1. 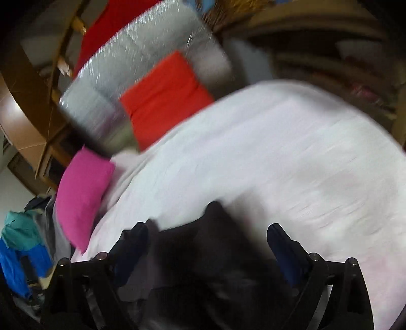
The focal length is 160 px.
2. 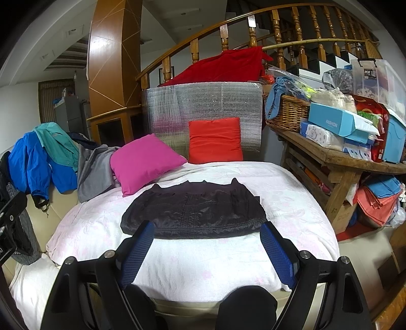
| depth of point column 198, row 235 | 46.3 cm |
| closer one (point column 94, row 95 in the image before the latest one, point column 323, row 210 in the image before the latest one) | point column 323, row 210 in the image before the latest one |
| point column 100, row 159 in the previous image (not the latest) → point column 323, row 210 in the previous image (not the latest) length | 61.3 cm |
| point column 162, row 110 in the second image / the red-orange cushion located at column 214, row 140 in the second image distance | 50.6 cm |
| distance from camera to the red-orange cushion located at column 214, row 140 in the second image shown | 111.1 cm |
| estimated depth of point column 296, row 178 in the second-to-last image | 19.3 cm |
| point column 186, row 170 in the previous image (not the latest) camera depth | 33.8 cm |
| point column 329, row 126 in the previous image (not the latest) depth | 20.3 cm |
